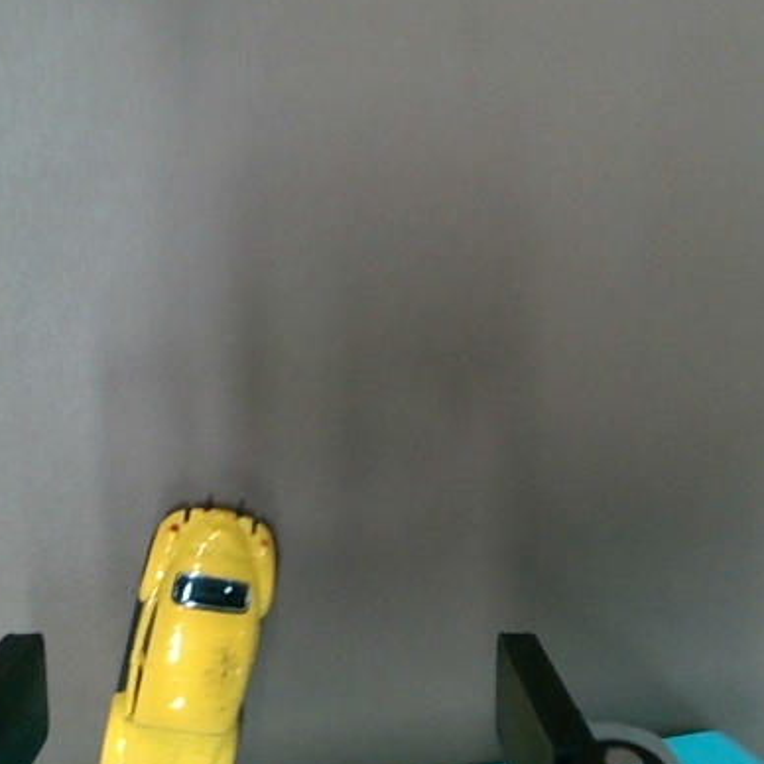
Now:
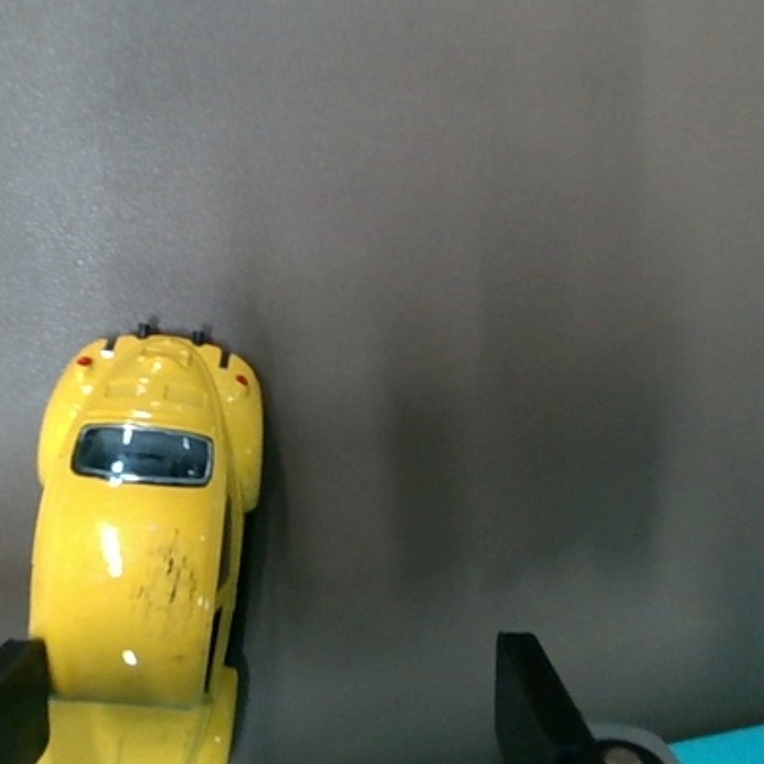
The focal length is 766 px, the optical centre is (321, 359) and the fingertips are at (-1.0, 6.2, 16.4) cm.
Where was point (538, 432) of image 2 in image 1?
[432, 566]
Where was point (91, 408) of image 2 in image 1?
[180, 561]
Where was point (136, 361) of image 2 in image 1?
[205, 530]
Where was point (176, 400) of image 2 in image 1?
[230, 558]
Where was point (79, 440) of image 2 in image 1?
[174, 582]
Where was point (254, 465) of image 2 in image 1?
[269, 592]
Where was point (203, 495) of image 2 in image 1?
[245, 618]
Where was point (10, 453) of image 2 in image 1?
[115, 569]
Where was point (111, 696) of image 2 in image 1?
[176, 728]
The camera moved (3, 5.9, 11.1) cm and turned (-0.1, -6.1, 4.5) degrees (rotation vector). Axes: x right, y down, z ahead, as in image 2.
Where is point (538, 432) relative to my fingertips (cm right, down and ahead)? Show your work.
Same point in image 1: (432, 566)
Lens distortion: small
Without the rotation = (432, 566) rotated by (0.1, 6.1, -4.5) degrees = (533, 556)
Shift in y = 556 − 432 = 124 px
Pixels from centre = 556 − 359 = 197 px
Depth = (focal length × move down − pixels from centre × move ahead) / shift = (766 × 5.9 − 197 × 11.1) / 124 = (4519.4 − 2186.7) / 124 = 2332.7 / 124 = 18.8 cm
Right of the camera = (x − centre x) × depth / focal length = (538 − 321) × 18.8 / 766 = 5.3 cm
Down from the camera = (y − centre y) × depth / focal length = (432 − 359) × 18.8 / 766 = 1.8 cm
Offset = (right, down, depth) − fingertips = (5.3, 1.8, 18.8) − (-1.0, 6.2, 16.4) = (6.3, -4.4, 2.4) cm
Between the fingers? no
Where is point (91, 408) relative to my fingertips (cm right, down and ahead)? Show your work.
Same point in image 1: (180, 561)
Lens distortion: small
Without the rotation = (180, 561) rotated by (0.1, 6.1, -4.5) degrees = (279, 564)
Shift in x = 279 − 91 = 188 px
Pixels from centre = 279 − 321 = -42 px
Depth = (focal length × move right − pixels from centre × move ahead) / shift = (766 × 3 − (-42) × 11.1) / 188 = (2298 − (-466.2)) / 188 = 2764.2 / 188 = 14.7 cm
Right of the camera = (x − centre x) × depth / focal length = (91 − 321) × 14.7 / 766 = -4.4 cm
Down from the camera = (y − centre y) × depth / focal length = (408 − 359) × 14.7 / 766 = 0.9 cm
Offset = (right, down, depth) − fingertips = (-4.4, 0.9, 14.7) − (-1.0, 6.2, 16.4) = (-3.4, -5.3, -1.7) cm
Between the fingers? no
